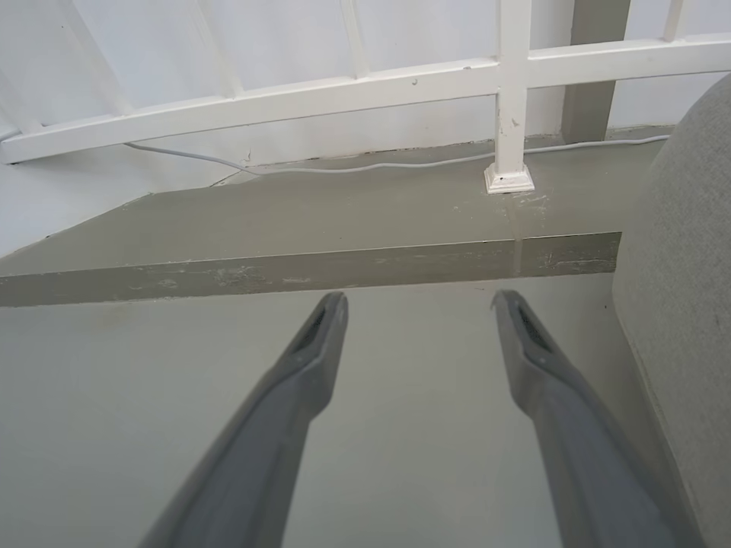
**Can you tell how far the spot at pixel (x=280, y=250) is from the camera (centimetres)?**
57.9 cm

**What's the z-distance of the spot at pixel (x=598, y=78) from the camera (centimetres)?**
44.8 cm

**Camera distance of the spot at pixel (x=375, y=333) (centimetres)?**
51.2 cm

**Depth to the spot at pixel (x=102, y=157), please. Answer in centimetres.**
77.3 cm

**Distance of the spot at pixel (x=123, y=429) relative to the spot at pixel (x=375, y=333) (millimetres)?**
338 mm

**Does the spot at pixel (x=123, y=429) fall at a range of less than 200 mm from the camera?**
no

